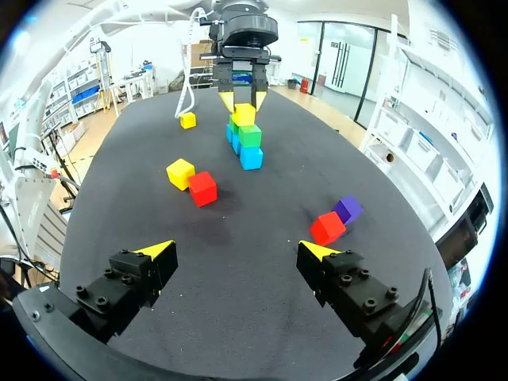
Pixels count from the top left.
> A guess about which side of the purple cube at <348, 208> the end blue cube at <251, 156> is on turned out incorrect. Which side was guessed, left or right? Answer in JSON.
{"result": "right"}
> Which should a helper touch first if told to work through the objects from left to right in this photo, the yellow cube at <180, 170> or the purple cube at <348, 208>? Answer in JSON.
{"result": "the yellow cube"}
